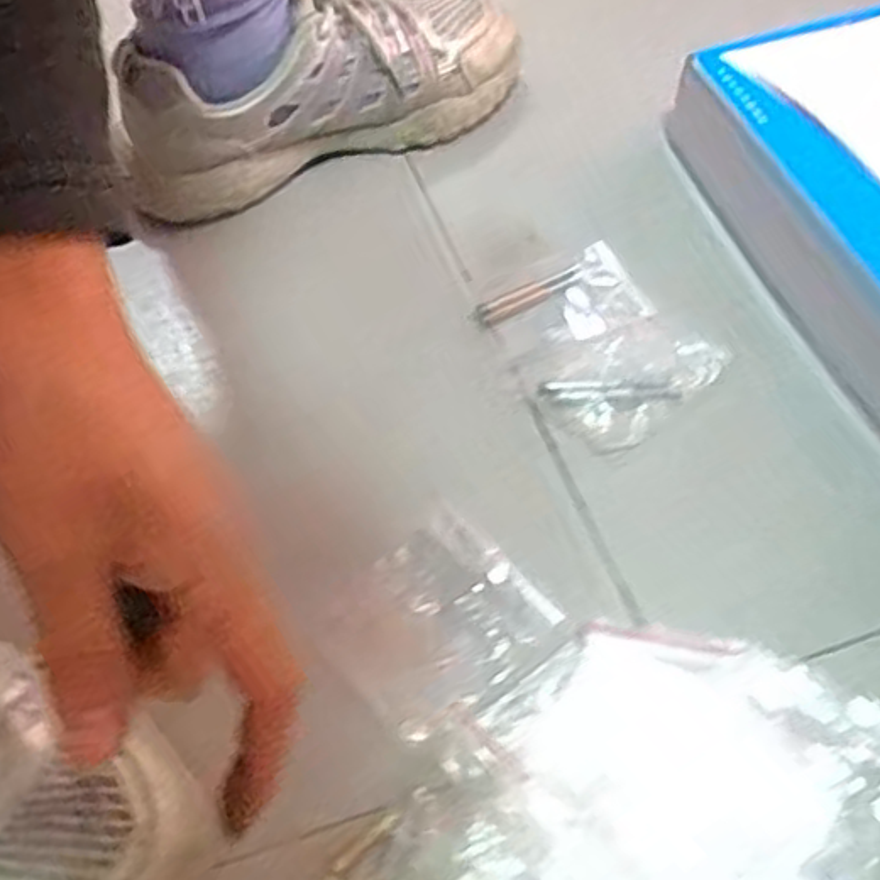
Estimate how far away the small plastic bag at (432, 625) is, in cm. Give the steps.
Edge pixels: (367, 705), (518, 566)
True size ≈ 8.2 cm
Size in pixels = √((518 - 367)² + (705 - 566)²) = 205 px
Focal length ≈ 1030 px
Depth = focal length × true size / size in pixels = 1030 × 8.2 / 205 = 41.2 cm
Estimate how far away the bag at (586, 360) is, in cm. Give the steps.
Edge pixels: (539, 263), (665, 418)
True size ≈ 9.6 cm
Size in pixels = √((665 - 539)² + (418 - 263)²) = 200 px
Depth = focal length × true size / size in pixels = 1030 × 9.6 / 200 = 49.4 cm
